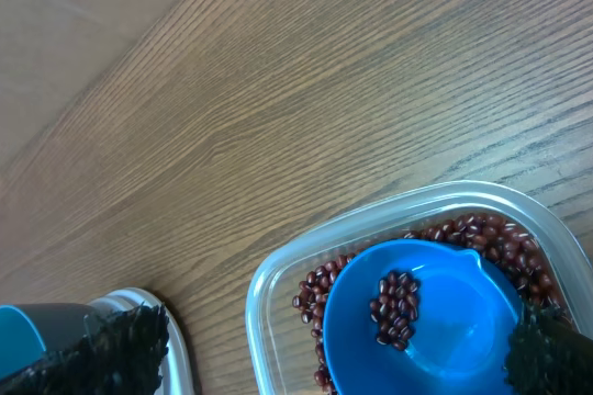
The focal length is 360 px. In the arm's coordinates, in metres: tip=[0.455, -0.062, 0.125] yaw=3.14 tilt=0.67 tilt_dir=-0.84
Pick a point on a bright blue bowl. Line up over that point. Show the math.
Bright blue bowl: pixel (449, 362)
Where the gripper would land: (435, 273)
Error right in the picture ≈ 0.007 m
Error up in the picture ≈ -0.044 m
Picture right, in the arm's axes = (cos(yaw), sin(yaw)) = (cos(3.14), sin(3.14)) = (-1.000, 0.002)
Picture up, in the arm's axes = (-sin(yaw), cos(yaw)) = (-0.002, -1.000)
Move = error right × picture right + error up × picture up = 0.007 × (-1.000, 0.002) + (-0.044) × (-0.002, -1.000) = (-0.007, 0.044) m
Target = tip + move = (0.455, -0.062) + (-0.007, 0.044) = (0.448, -0.018) m
Distance to move = √((-0.007)² + 0.044²) = 0.045 m
Lined up before the move (within 0.02 m)? 0.045 ≥ 0.02, so no
